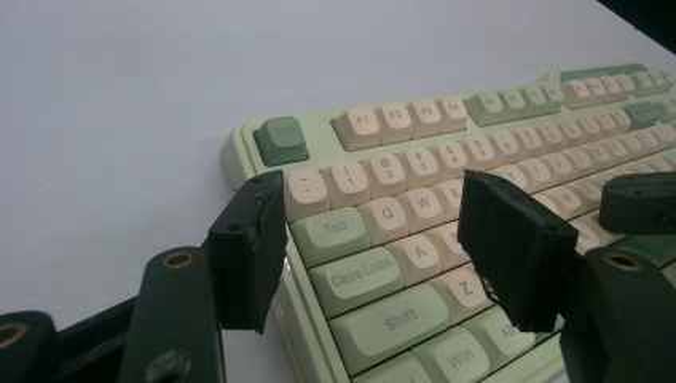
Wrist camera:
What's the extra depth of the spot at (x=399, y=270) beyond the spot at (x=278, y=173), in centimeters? 2.6
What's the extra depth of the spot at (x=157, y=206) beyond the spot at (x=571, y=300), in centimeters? 8.5
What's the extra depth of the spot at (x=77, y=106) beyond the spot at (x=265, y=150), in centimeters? 3.2
